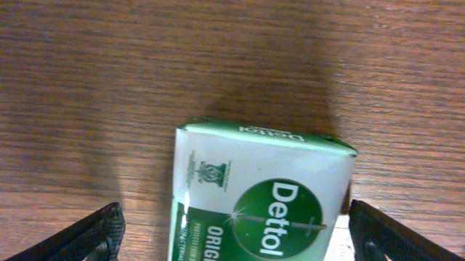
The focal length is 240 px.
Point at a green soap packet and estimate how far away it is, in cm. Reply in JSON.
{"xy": [262, 196], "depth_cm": 7.1}
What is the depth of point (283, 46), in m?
0.090
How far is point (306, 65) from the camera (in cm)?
9.1
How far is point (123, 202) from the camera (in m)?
0.105
